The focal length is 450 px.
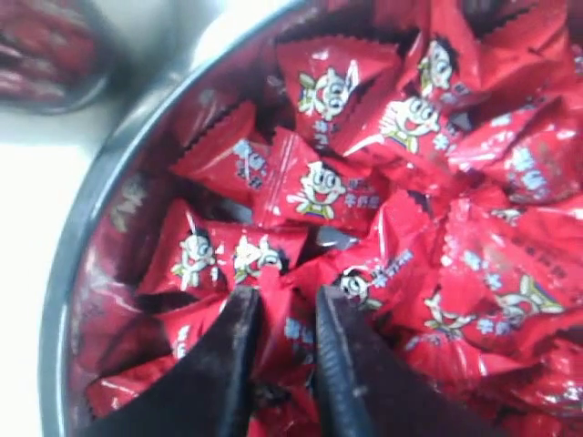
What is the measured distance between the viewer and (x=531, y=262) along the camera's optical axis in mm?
103

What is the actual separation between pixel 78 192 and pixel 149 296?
0.042 meters

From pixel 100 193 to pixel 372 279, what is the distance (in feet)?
0.250

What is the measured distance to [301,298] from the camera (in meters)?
0.110

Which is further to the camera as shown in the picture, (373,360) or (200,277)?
(200,277)

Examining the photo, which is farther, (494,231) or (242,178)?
(242,178)

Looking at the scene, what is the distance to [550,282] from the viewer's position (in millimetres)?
101

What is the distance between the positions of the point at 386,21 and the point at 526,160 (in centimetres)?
4.7

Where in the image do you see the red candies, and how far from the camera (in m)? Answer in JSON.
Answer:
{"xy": [319, 187], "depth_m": 0.125}

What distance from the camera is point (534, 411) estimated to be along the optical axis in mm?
116

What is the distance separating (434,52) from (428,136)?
2.2 cm

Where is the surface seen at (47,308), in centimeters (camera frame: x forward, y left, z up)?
(12.7, 6.8, -3.1)

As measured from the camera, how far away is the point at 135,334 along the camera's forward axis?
5.70 inches

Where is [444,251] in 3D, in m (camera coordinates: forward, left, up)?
(0.115, -0.039, -0.014)

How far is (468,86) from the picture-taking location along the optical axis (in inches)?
4.13

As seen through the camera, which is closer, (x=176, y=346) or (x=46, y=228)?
(x=176, y=346)

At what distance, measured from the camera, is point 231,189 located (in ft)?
0.432

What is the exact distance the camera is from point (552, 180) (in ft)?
0.342
